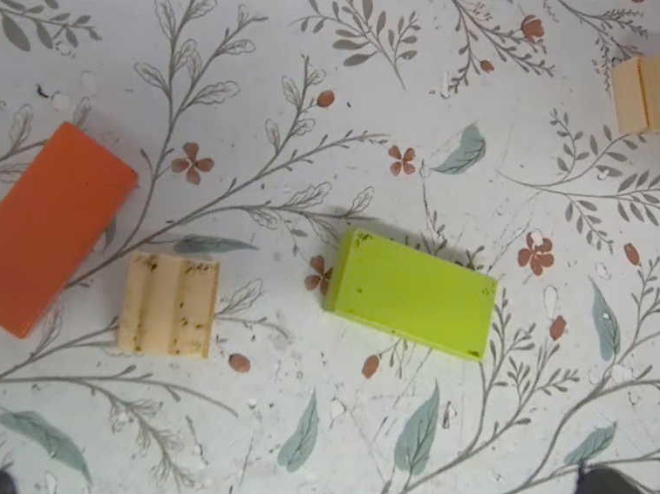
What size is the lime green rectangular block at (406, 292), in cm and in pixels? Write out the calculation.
Physical span ≈ 6.3 cm
Edges: (335, 267), (490, 322)
Span in the image = √((490 - 335)² + (322 - 267)²) = 164 px
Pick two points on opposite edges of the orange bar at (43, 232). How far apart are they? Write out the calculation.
Physical span ≈ 3.0 cm
Edges: (2, 201), (82, 261)
Span in the image = √((82 - 2)² + (261 - 201)²) = 100 px
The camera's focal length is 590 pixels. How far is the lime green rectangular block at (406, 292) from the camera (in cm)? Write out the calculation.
Depth = focal length · physical span / span in the image = 590 · 6.3 / 164 = 22.7 cm
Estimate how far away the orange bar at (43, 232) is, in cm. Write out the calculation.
Depth = focal length · physical span / span in the image = 590 · 3.0 / 100 = 17.7 cm
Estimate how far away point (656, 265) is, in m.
0.261
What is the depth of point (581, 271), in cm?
25.1
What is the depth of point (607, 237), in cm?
25.7
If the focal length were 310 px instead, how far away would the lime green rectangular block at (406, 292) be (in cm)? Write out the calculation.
Depth = focal length · physical span / span in the image = 310 · 6.3 / 164 = 11.9 cm
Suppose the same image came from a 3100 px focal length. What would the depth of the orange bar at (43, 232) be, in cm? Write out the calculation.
Depth = focal length · physical span / span in the image = 3100 · 3.0 / 100 = 93.0 cm
